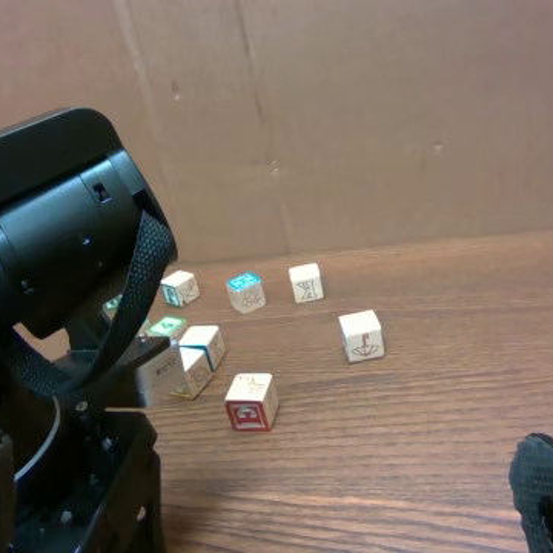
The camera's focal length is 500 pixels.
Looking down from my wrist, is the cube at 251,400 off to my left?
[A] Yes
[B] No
[A]

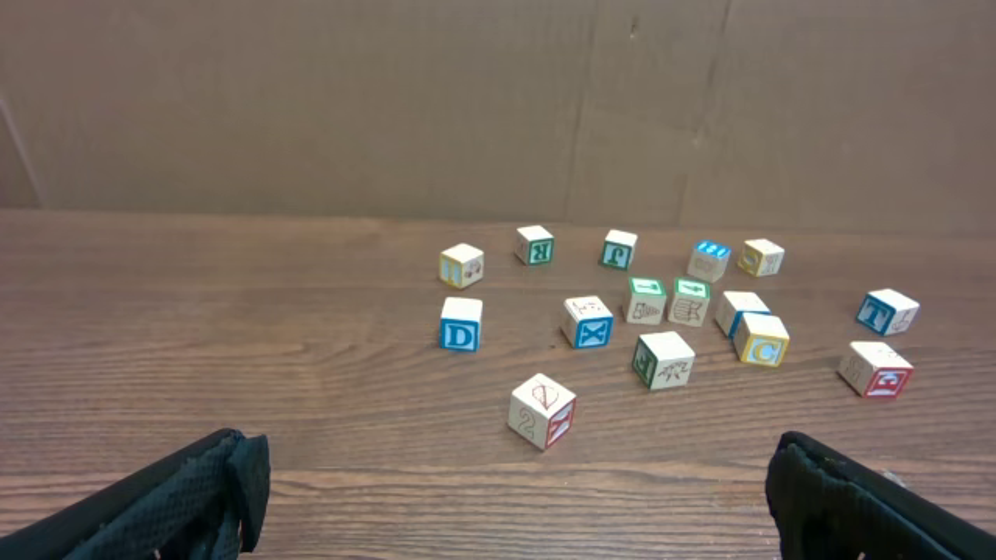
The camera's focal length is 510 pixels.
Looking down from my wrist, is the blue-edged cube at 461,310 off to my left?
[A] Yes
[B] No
[A]

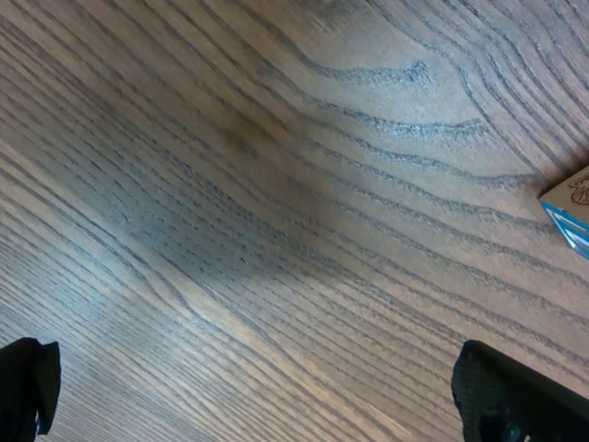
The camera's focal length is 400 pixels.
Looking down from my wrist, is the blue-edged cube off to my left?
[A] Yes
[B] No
[B]

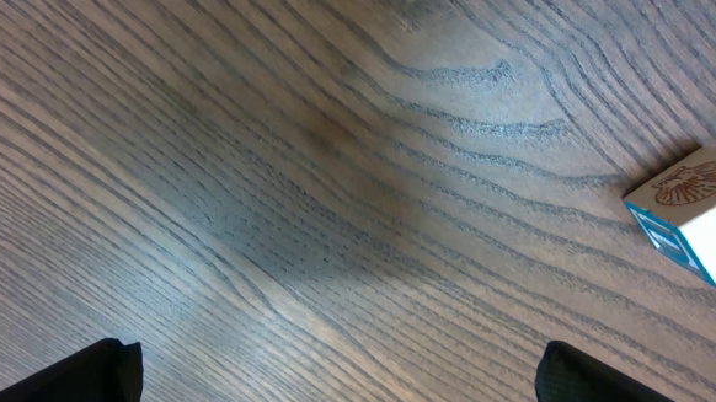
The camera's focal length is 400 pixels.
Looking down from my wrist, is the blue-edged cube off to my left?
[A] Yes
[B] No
[B]

